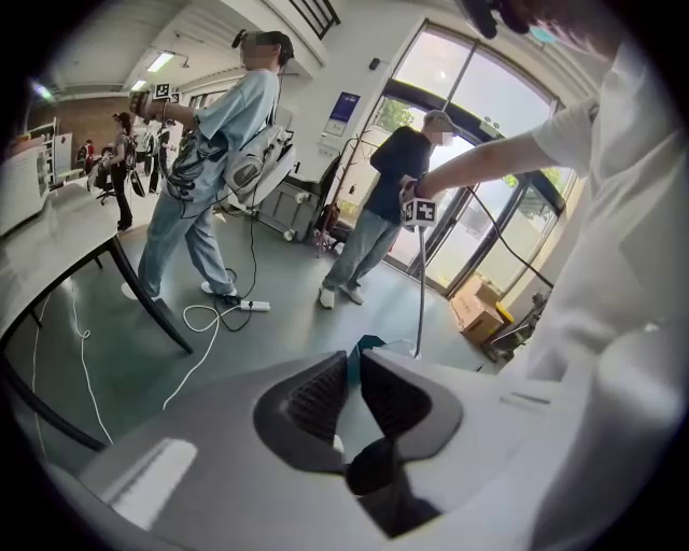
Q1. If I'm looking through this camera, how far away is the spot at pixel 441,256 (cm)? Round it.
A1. 239 cm.

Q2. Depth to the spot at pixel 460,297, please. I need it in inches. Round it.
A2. 89 in.

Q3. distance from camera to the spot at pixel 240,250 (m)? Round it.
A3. 1.47 m.

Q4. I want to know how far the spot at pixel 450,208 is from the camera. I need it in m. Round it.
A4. 2.04 m.

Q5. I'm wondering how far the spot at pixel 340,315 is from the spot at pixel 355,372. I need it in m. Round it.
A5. 0.55 m.

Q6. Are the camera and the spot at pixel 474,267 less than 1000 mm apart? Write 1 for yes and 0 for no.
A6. 0

